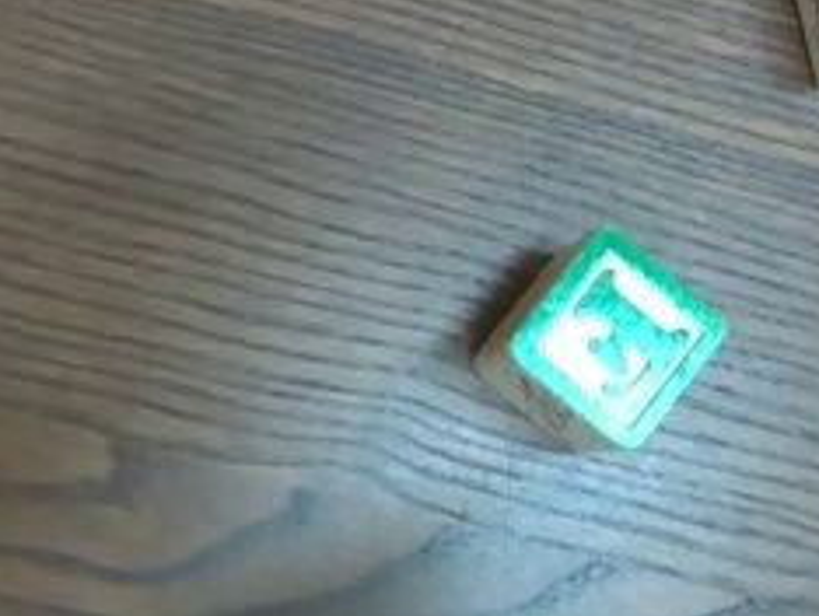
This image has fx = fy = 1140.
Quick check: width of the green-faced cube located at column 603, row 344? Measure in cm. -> 3.3 cm
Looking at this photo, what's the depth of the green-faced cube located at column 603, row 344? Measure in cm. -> 20.2 cm
